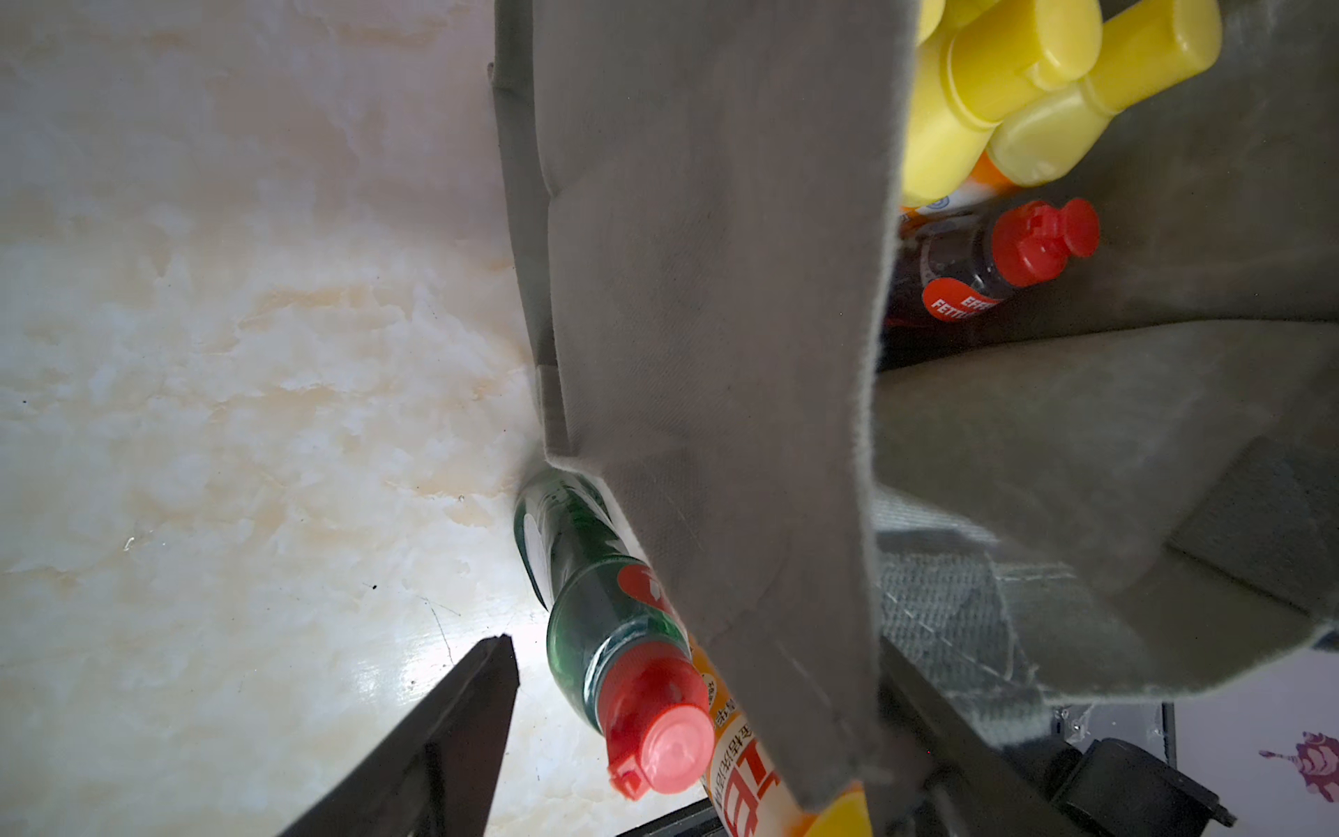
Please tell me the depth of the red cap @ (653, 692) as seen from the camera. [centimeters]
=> Somewhere near 12.3 cm.
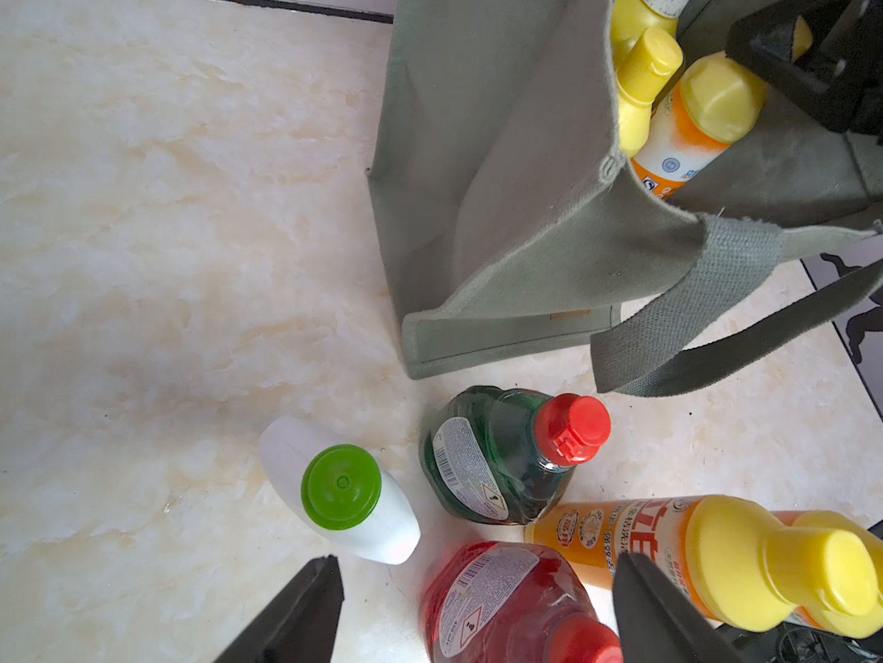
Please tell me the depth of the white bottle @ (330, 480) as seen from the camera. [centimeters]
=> Somewhere near 14.3 cm.
